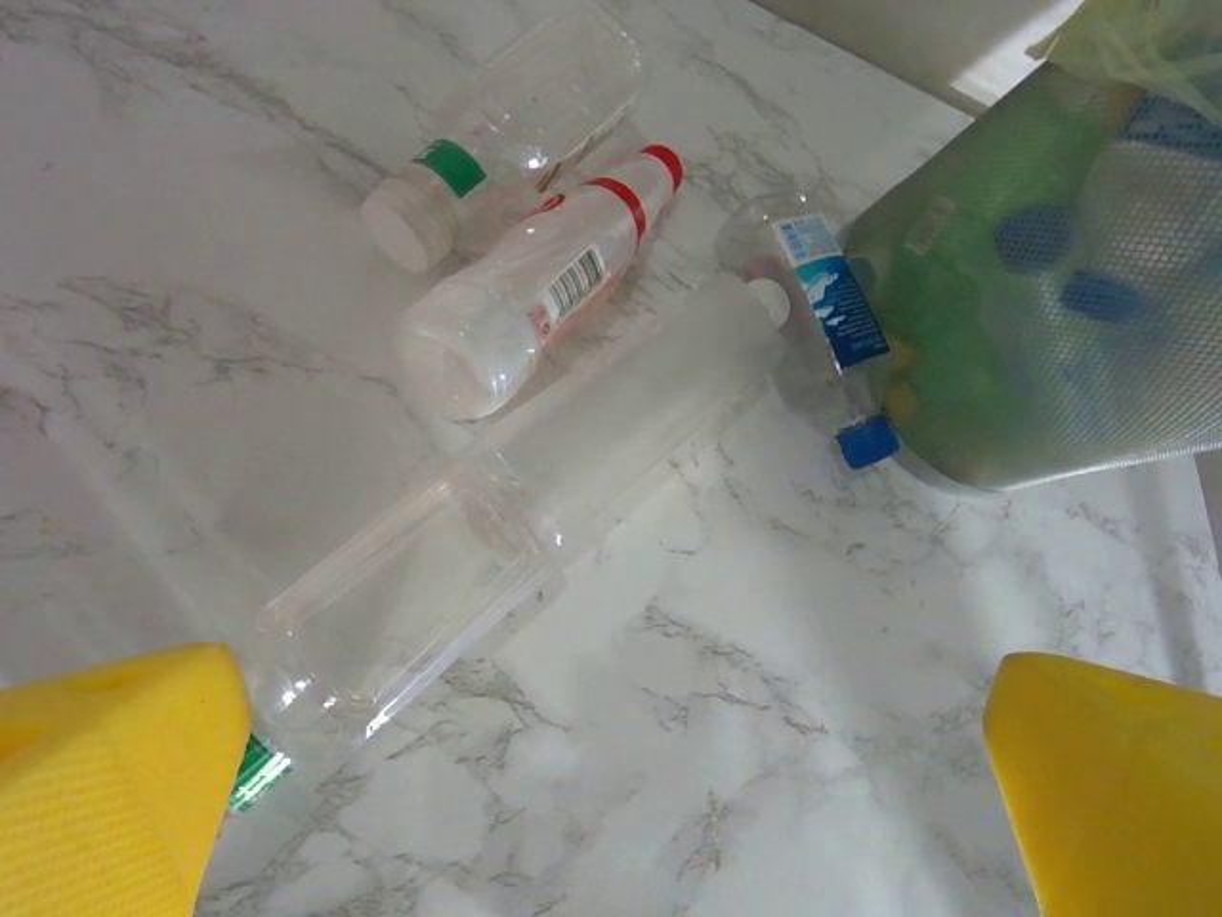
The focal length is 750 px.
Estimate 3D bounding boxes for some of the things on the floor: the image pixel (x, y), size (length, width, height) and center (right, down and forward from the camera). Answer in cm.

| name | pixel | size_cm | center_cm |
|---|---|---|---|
| clear plastic bottle | [464, 350] | [19.9, 5.1, 6.0] | [-2.3, -9.7, 36.2] |

